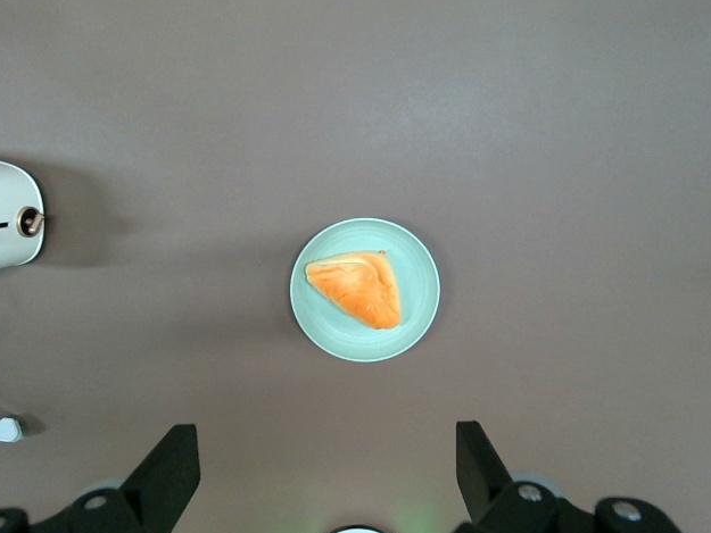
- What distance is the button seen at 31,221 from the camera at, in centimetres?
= 55
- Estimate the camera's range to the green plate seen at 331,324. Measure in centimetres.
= 61
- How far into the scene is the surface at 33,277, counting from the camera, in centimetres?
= 61
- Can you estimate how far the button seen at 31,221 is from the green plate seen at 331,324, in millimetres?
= 404
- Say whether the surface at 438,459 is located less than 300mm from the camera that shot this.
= no
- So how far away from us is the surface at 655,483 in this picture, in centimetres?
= 67
